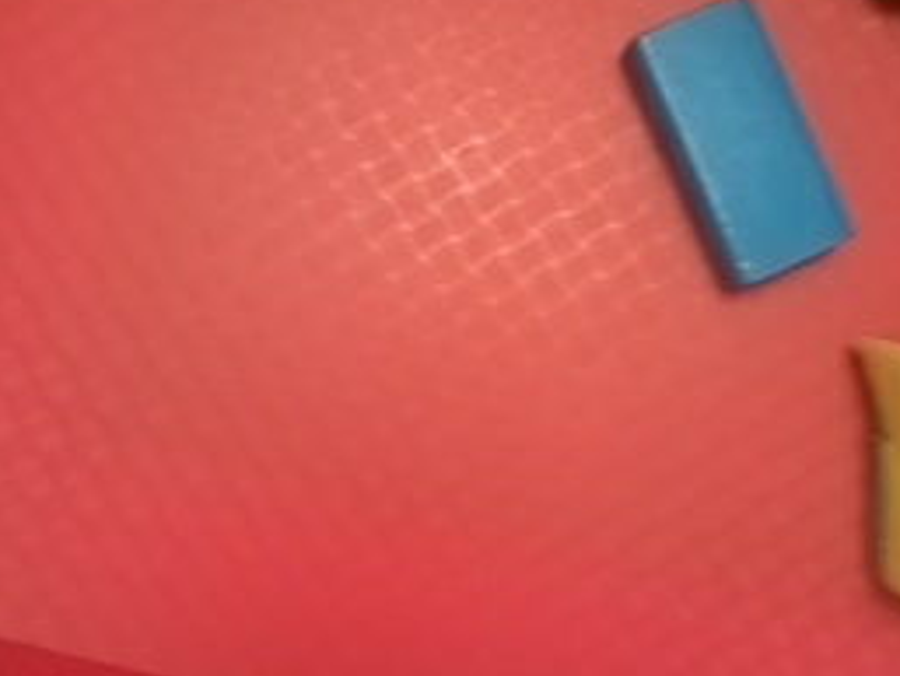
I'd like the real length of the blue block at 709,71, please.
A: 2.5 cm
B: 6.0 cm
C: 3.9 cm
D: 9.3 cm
B: 6.0 cm
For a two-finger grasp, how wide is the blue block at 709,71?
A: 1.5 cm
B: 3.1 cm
B: 3.1 cm
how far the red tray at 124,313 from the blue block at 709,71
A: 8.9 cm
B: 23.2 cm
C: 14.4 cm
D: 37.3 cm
C: 14.4 cm
